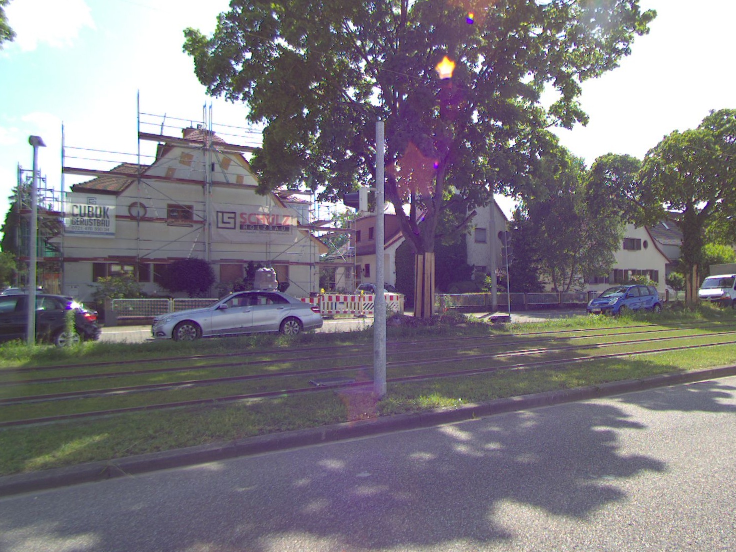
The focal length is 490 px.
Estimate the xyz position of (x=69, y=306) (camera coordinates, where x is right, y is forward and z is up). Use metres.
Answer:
(-6.94, 12.12, -0.69)

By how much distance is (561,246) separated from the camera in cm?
3523

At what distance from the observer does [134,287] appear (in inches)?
880

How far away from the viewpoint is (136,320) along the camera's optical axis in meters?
20.4

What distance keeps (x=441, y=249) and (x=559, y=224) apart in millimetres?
7919

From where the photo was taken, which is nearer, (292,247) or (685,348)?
(685,348)

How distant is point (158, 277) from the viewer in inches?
977

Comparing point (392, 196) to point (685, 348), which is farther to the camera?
point (392, 196)

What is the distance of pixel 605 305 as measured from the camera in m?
21.6

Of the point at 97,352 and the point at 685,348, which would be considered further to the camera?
the point at 97,352

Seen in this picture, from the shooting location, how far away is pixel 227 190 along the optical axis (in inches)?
1096

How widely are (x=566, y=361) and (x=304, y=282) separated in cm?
2190

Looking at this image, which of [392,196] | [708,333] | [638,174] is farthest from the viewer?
[638,174]

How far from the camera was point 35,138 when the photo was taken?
37.6 feet

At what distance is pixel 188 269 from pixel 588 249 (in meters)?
24.0

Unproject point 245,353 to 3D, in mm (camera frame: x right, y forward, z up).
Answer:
(-2648, 10970, -1610)

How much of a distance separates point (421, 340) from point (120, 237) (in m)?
19.1

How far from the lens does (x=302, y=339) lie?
517 inches

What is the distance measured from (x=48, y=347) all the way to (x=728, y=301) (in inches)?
1205

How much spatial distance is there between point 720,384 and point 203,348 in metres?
10.1

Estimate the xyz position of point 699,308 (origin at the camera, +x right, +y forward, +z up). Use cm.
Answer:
(1539, 2167, -145)

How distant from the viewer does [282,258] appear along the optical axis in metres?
28.2

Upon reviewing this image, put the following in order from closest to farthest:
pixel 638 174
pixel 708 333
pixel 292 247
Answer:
pixel 708 333
pixel 638 174
pixel 292 247
